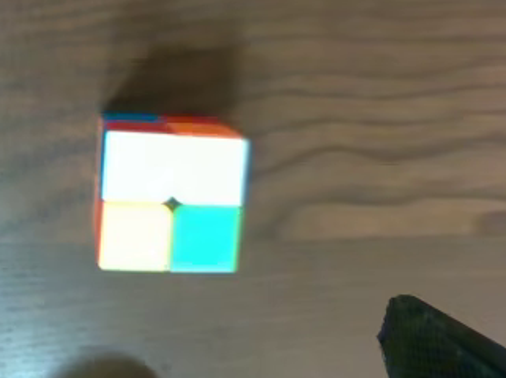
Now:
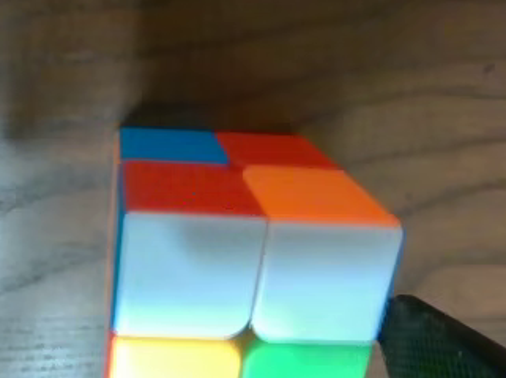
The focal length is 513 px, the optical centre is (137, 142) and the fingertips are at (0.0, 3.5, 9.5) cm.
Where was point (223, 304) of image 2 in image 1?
[160, 182]
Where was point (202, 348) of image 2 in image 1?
[150, 207]
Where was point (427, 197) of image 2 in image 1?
[288, 158]
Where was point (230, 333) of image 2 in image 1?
[164, 200]
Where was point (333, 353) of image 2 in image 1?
[220, 212]
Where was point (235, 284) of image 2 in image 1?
[165, 171]
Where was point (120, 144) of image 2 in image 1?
[98, 119]
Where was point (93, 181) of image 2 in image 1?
[80, 149]
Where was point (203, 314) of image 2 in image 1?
[150, 188]
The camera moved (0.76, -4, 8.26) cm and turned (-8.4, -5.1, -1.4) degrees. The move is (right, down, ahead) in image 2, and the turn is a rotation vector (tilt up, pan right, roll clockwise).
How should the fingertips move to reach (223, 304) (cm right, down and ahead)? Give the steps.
Same point in image 1: (160, 182)
Lens distortion: small
Corrected for the turn = (160, 182) rotated by (8.4, 5.1, 1.4) degrees = (206, 108)
Shift in y = 108 − 304 = -196 px
Pixels from centre = 108 − 142 = -34 px
Depth = (focal length × move down − pixels from centre × move ahead) ÷ shift = (513 × (-4) − (-34) × 8.26) ÷ (-196) = (-2052 − (-280.84)) ÷ (-196) = -1771.16 ÷ (-196) = 9.0 cm
Right of the camera = (x − centre x) × depth ÷ focal length = (223 − 137) × 9.0 ÷ 513 = 1.5 cm
Down from the camera = (y − centre y) × depth ÷ focal length = (304 − 142) × 9.0 ÷ 513 = 2.8 cm
Offset = (right, down, depth) − fingertips = (1.5, 2.8, 9.0) − (0.0, 3.5, 9.5) = (1.5, -0.7, -0.5) cm
Between the fingers? yes
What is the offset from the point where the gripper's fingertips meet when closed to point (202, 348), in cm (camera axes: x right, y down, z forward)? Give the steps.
Same point in image 1: (150, 207)
Lens distortion: small
Corrected for the turn = (150, 207) rotated by (8.4, 5.1, 1.4) degrees = (195, 132)
Shift in y = 132 − 348 = -216 px
Pixels from centre = 132 − 142 = -10 px
Depth = (focal length × move down − pixels from centre × move ahead) ÷ shift = (513 × (-4) − (-10) × 8.26) ÷ (-216) = (-2052 − (-82.6)) ÷ (-216) = -1969.4 ÷ (-216) = 9.1 cm
Right of the camera = (x − centre x) × depth ÷ focal length = (202 − 137) × 9.1 ÷ 513 = 1.2 cm
Down from the camera = (y − centre y) × depth ÷ focal length = (348 − 142) × 9.1 ÷ 513 = 3.7 cm
Offset = (right, down, depth) − fingertips = (1.2, 3.7, 9.1) − (0.0, 3.5, 9.5) = (1.2, 0.2, -0.4) cm
Between the fingers? yes
